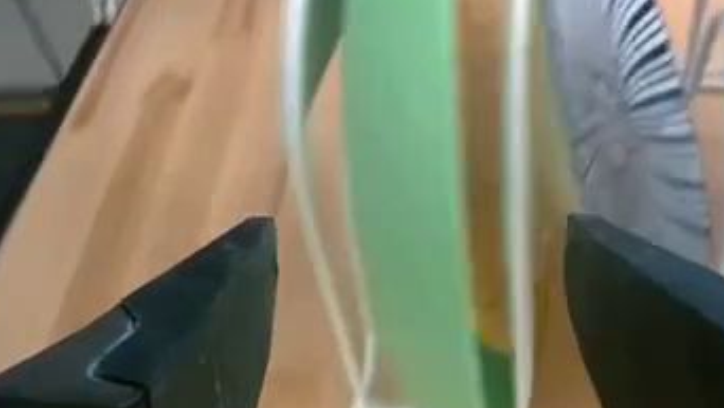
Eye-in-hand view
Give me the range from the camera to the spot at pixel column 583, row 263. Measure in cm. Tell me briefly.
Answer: 9.7 cm from the camera.
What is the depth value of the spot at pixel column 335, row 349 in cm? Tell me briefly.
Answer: The camera is 35.7 cm from the spot at pixel column 335, row 349.
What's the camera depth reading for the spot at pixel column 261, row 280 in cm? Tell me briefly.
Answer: I'd estimate 9.5 cm.
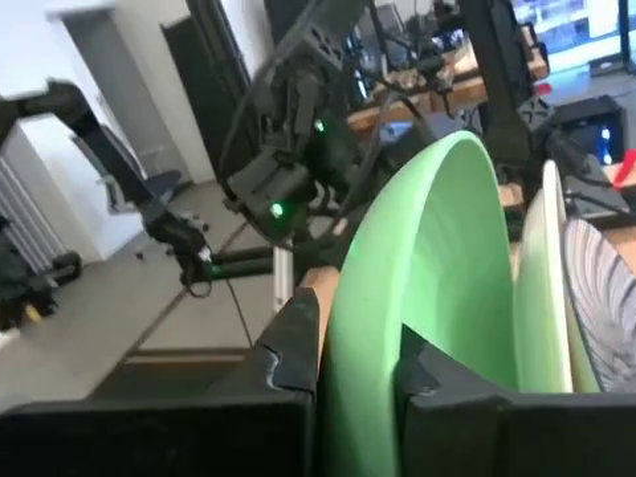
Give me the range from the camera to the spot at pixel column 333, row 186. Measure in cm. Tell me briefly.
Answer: 39.0 cm from the camera.
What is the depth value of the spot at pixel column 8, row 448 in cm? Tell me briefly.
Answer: The camera is 3.4 cm from the spot at pixel column 8, row 448.
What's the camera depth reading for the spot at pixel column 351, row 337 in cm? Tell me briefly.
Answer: I'd estimate 7.5 cm.
